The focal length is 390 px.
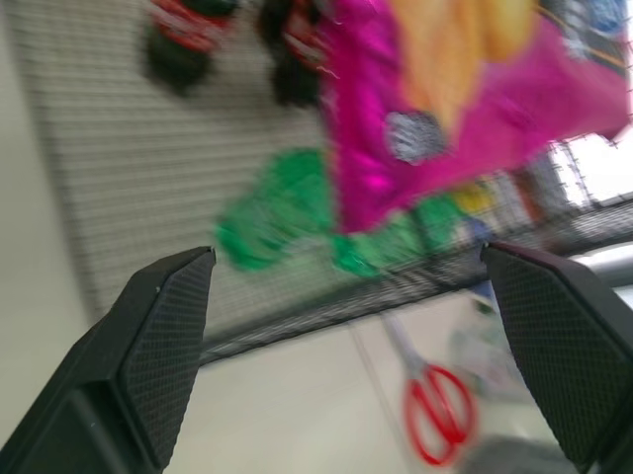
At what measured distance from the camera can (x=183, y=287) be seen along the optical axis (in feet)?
0.266

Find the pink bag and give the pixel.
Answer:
[445,110]

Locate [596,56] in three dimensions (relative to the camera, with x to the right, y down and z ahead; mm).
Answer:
(121, -76, 165)

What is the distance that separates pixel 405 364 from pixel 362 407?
71 mm

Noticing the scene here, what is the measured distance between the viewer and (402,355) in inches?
16.09

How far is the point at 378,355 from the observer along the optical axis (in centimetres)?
39.2

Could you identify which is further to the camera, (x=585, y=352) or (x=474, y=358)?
(x=474, y=358)

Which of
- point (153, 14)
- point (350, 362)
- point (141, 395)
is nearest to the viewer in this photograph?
point (141, 395)

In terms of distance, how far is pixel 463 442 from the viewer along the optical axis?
41.2cm

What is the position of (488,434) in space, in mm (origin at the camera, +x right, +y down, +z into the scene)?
(194, 222, 430)

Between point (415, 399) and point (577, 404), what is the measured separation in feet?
1.197

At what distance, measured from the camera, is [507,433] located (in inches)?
17.61

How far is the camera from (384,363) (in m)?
0.393

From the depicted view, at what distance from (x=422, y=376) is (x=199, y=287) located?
37.9 centimetres

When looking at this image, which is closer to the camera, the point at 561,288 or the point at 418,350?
the point at 561,288

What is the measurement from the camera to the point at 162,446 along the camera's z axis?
68mm

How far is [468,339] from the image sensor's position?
0.462 meters
